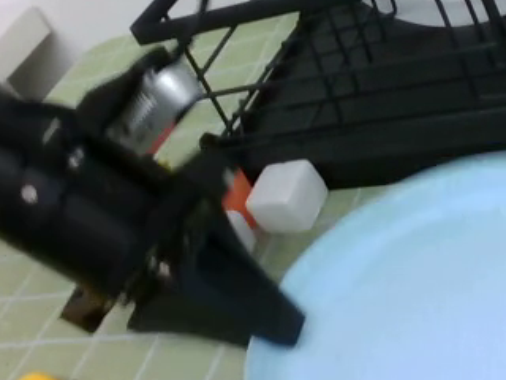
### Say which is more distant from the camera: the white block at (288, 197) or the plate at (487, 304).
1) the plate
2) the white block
2

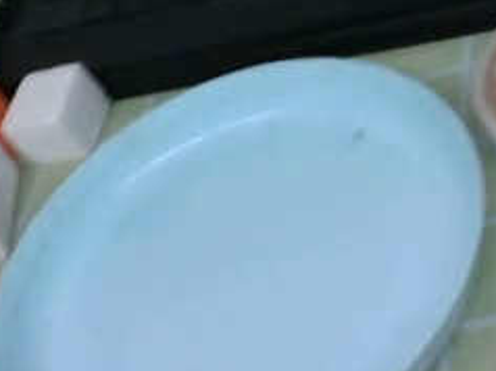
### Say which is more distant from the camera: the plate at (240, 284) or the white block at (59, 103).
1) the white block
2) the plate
1

